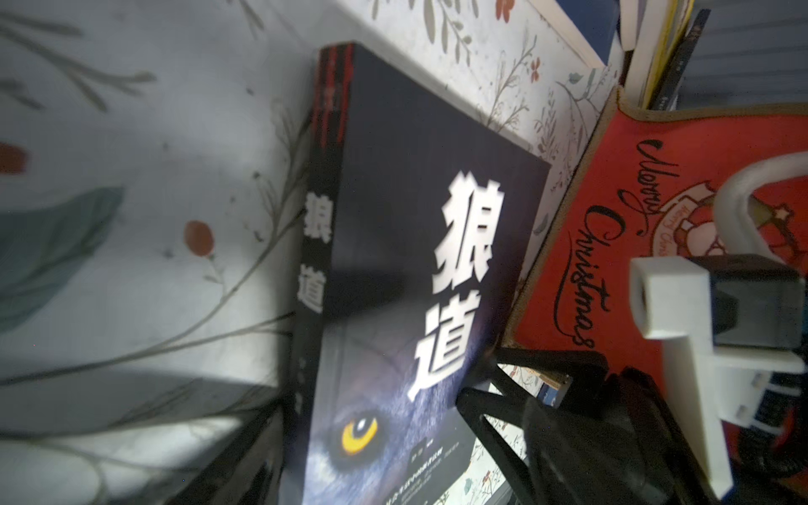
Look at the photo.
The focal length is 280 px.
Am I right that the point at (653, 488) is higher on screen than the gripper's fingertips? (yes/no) No.
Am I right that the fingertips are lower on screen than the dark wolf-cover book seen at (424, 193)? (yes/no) Yes.
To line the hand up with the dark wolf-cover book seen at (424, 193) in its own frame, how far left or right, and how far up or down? Right: 0.6 centimeters, up: 6.3 centimeters.
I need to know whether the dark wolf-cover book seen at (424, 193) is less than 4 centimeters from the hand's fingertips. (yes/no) No.
